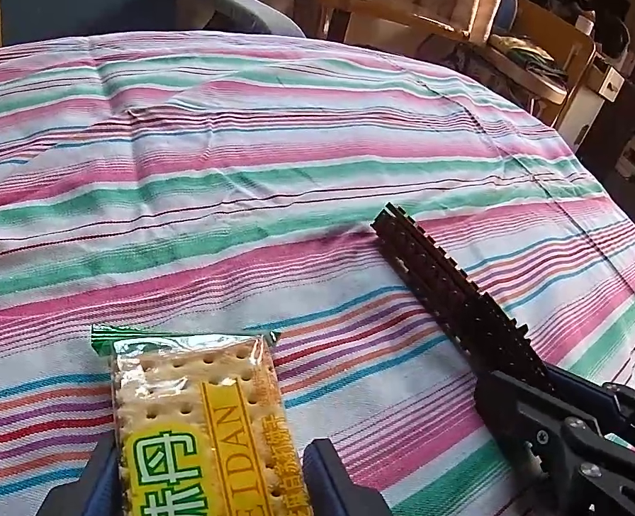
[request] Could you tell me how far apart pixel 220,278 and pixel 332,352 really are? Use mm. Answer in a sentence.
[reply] A straight line from pixel 220,278 to pixel 332,352 would be 52 millimeters long.
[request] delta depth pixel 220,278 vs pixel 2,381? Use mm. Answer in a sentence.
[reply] Compared with pixel 2,381, pixel 220,278 is farther from the lens by 61 millimeters.
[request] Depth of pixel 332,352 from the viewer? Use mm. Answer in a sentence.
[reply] The camera sees pixel 332,352 at a depth of 156 millimeters.
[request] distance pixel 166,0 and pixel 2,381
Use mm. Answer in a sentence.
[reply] Measured in 3D, the distance from pixel 166,0 to pixel 2,381 is 912 millimeters.
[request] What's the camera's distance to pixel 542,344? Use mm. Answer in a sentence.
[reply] From the lens, pixel 542,344 is about 203 millimeters away.
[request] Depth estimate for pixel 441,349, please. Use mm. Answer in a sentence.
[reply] Pixel 441,349 is at a depth of 175 millimeters.
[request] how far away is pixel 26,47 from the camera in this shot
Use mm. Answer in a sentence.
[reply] From where the picture was taken, pixel 26,47 is about 297 millimeters away.
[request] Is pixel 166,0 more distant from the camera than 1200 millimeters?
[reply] No
